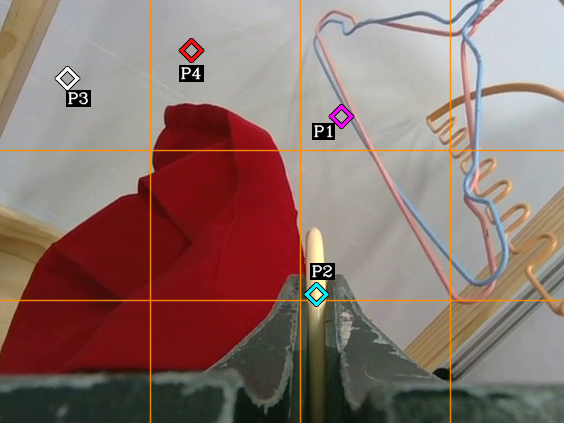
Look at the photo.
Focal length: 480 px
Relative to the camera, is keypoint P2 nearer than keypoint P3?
yes

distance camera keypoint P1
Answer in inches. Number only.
25.9

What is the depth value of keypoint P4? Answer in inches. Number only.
23.4

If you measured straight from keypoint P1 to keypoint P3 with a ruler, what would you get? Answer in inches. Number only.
13.4

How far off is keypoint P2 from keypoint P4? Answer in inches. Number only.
20.9

